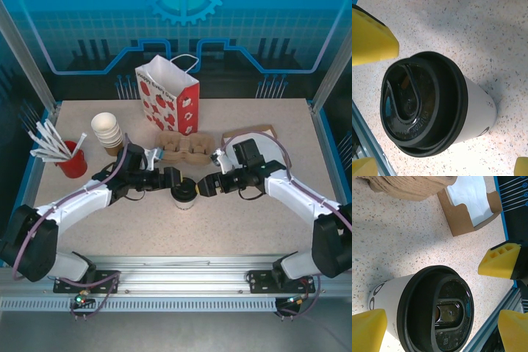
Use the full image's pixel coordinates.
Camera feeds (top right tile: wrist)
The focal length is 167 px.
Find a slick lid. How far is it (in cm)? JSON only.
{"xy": [421, 102], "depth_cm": 12.0}
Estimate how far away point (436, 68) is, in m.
0.119
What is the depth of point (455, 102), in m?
0.118
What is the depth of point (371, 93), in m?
0.399
